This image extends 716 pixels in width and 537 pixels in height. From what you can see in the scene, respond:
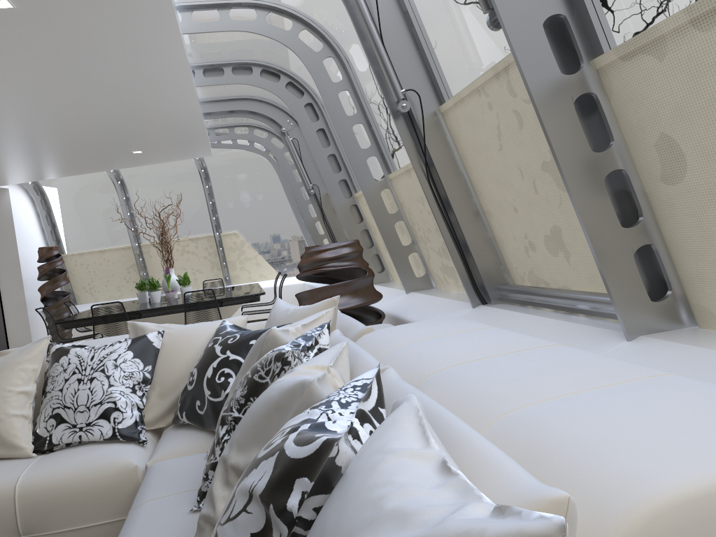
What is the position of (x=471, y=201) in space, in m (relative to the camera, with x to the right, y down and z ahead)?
(0.67, -0.40, 3.68)

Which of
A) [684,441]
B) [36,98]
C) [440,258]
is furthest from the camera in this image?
[36,98]

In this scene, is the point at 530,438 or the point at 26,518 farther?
the point at 26,518

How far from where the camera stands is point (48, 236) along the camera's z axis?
11424 mm

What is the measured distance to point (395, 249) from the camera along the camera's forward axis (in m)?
5.26

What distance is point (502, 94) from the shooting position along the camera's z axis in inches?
112

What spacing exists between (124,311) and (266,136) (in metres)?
4.36

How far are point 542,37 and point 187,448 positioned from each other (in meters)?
2.07

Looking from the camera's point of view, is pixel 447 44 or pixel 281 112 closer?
pixel 447 44

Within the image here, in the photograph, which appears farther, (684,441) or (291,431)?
(291,431)

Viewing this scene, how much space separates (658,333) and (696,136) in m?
0.75

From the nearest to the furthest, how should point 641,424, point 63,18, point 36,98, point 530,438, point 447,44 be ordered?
1. point 641,424
2. point 530,438
3. point 447,44
4. point 63,18
5. point 36,98

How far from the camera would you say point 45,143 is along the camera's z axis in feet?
24.8

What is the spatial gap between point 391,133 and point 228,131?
5.70m

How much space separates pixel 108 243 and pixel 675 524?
1213 cm

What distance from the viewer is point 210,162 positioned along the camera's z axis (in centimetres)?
1111

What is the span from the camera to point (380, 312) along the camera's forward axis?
15.2 ft

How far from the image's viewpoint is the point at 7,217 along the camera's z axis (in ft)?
34.7

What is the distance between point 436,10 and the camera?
3.26 m

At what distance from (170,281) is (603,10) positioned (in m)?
7.64

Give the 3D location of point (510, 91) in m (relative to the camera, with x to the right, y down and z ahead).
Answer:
(0.68, -0.79, 2.77)

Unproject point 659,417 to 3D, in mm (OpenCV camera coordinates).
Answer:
(500, 247, 1030)

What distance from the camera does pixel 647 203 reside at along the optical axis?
2.27m
